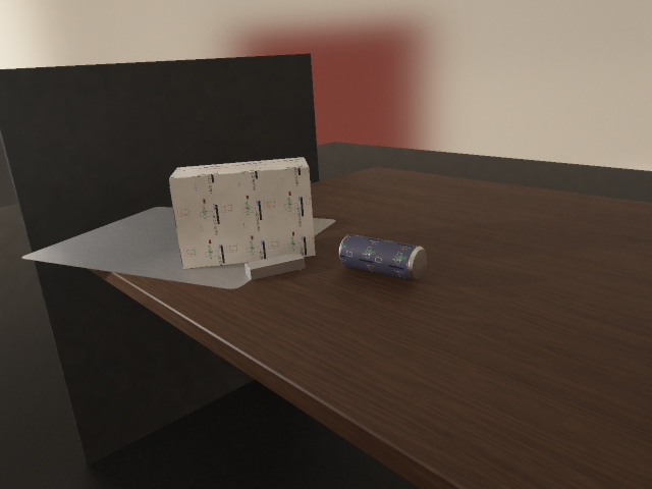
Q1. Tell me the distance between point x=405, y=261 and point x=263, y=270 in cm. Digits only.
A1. 22.7

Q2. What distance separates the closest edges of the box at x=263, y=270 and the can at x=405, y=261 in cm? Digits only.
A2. 5.7

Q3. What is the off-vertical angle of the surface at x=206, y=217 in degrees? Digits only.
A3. 0

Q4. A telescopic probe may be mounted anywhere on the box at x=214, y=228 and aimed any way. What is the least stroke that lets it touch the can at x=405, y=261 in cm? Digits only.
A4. 7.4

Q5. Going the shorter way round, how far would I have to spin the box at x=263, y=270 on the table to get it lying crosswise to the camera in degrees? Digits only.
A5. 25

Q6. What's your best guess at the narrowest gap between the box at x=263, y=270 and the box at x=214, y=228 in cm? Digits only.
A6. 2.6

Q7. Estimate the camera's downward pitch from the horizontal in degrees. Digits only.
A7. 19

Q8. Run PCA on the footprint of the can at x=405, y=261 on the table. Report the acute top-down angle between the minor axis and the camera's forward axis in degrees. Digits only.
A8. 38

